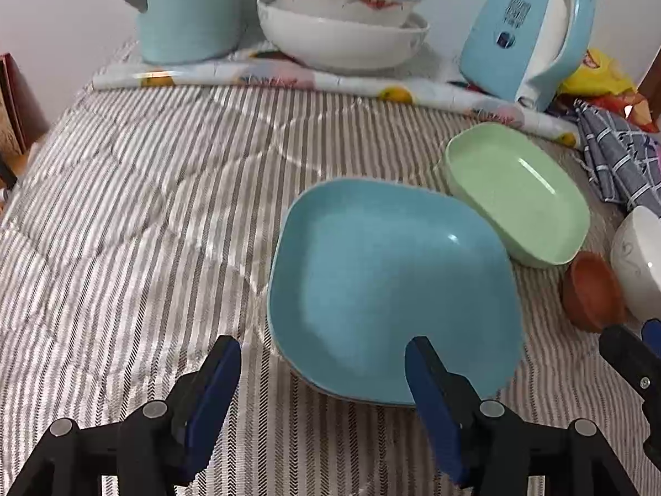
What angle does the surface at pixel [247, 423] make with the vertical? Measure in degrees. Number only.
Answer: 90
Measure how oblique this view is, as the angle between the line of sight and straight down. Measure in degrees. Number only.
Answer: 33
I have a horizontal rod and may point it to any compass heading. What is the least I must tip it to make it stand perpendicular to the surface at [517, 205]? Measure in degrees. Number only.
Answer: 90
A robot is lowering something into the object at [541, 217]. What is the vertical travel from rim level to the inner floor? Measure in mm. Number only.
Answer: 28
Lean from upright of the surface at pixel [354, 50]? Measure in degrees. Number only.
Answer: 15
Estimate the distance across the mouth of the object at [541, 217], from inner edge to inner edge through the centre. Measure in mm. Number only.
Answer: 144
